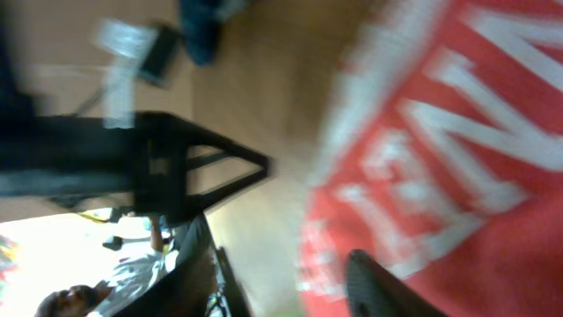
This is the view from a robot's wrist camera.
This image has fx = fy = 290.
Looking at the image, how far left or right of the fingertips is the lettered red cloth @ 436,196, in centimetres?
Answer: 7.4 cm right
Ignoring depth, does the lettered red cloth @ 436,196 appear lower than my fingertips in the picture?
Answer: no
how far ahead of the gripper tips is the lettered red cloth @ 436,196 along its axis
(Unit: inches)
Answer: ~1.7 in
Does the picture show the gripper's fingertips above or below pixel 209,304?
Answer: above
